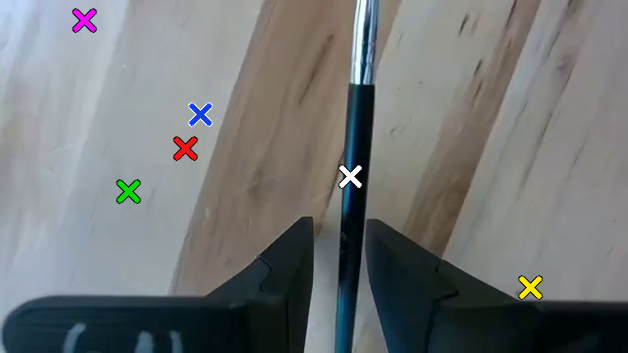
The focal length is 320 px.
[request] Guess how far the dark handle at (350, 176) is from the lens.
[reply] The depth is 91 mm.
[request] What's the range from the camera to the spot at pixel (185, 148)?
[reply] Around 110 mm.
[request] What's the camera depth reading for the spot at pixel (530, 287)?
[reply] Roughly 112 mm from the viewpoint.
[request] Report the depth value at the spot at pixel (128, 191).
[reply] About 112 mm.
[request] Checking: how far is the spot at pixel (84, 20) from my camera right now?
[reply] 108 mm.
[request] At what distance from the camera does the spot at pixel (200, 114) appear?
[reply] 109 mm, roughly.
